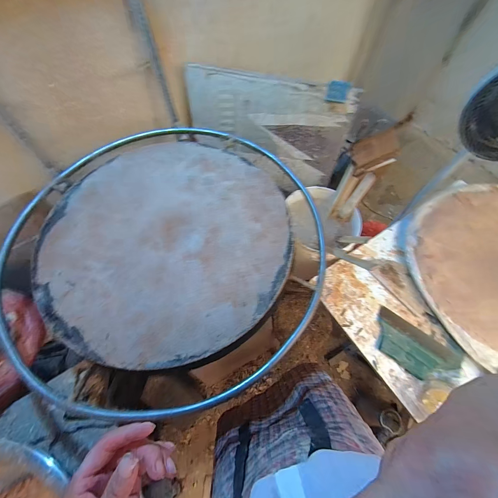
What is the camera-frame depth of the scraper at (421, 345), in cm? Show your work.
Edge pixels: (377, 317), (460, 368)
True size across the line of sight ≈ 27.1 cm
Size in pixels = √((460 − 377)² + (368 − 317)²) = 97 px
Focal length ≈ 240 px
Distance from the camera = focal length × true size / size in pixels = 240 × 27.1 / 97 = 67.1 cm
